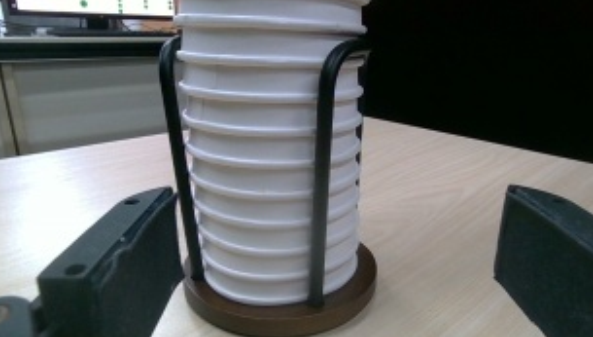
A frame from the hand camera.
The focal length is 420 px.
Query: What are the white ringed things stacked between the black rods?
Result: A stack of white cups
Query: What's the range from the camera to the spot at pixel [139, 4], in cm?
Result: About 167.3 cm
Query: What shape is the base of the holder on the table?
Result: Round, like a disc
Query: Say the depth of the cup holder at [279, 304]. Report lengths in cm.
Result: About 19.7 cm
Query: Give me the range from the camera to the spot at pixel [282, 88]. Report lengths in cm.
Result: About 16.9 cm
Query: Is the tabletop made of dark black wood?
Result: No, it's a light wood colour
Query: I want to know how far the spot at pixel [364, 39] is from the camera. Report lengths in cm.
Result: About 18.3 cm
